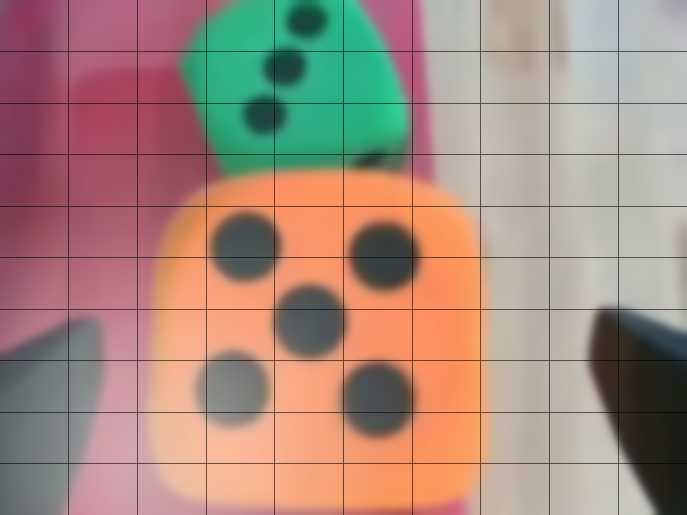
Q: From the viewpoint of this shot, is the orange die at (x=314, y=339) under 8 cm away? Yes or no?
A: No
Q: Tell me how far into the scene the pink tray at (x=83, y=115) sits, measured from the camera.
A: Roughly 34.1 cm.
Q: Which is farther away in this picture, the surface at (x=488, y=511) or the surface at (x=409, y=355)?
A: It's the surface at (x=488, y=511).
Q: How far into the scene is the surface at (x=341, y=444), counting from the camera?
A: Looks like 15.2 cm.
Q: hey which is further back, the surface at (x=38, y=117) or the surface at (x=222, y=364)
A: I'd go with the surface at (x=38, y=117).
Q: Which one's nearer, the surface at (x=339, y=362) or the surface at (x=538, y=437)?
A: I'd say the surface at (x=339, y=362).
